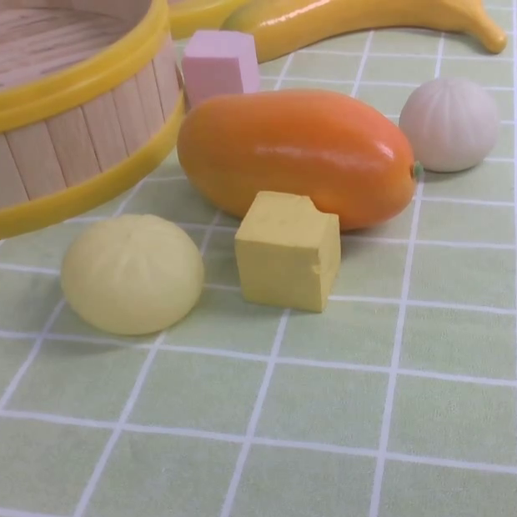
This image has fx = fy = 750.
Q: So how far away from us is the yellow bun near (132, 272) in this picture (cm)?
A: 29cm
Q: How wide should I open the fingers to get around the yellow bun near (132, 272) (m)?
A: 0.05m
